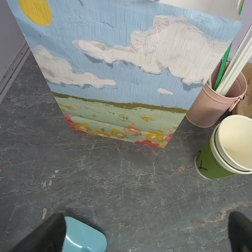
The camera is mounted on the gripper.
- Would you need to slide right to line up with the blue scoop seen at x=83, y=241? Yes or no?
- No
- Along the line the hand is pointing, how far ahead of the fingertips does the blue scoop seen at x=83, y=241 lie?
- 10.4 cm
